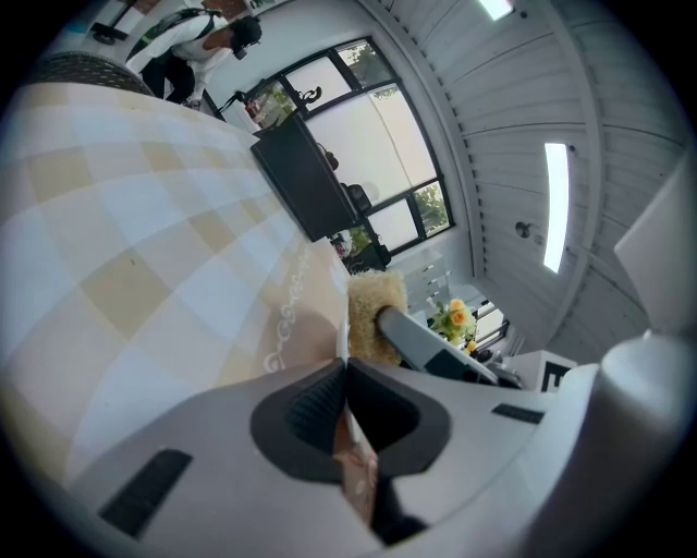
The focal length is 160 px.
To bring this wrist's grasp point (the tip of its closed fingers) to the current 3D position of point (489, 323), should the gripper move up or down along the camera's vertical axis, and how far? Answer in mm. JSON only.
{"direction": "down", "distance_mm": 1056}

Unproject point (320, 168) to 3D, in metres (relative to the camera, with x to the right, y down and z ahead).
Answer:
(-0.043, -0.181, 0.243)

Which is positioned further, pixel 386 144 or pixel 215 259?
pixel 386 144

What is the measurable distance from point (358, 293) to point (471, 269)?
12.025 feet

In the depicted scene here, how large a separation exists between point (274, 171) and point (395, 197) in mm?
2651

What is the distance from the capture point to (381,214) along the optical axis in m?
2.60

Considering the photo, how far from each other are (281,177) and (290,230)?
0.10m

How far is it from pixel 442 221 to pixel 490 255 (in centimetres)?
109.4

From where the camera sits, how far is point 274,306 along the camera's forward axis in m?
0.13

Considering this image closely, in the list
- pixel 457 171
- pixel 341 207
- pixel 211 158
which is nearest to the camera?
pixel 211 158

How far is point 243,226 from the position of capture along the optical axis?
136 millimetres

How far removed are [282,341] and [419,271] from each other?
242.0cm

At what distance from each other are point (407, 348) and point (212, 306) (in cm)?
13.0

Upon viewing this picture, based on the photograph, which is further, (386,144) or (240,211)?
(386,144)

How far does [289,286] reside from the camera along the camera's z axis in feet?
0.55

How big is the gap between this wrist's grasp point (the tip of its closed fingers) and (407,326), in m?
0.04

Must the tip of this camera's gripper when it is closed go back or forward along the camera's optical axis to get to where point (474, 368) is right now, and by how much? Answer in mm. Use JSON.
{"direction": "back", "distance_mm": 25}

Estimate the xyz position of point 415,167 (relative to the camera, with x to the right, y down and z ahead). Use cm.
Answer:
(110.7, -177.1, 225.0)

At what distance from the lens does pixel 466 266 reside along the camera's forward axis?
2800 mm

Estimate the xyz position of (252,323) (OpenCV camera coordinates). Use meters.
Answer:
(-0.063, 0.031, 0.099)

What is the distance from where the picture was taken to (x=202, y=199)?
0.10 meters

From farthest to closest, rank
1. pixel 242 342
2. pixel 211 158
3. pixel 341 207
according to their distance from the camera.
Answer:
pixel 341 207
pixel 211 158
pixel 242 342

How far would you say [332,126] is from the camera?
6.207 ft

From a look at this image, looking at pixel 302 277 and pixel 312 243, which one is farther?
pixel 312 243

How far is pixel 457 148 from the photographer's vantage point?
5.783 feet

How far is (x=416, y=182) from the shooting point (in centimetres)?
236.9

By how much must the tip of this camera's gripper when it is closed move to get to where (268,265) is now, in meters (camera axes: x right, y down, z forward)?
(-0.083, -0.065, 0.039)
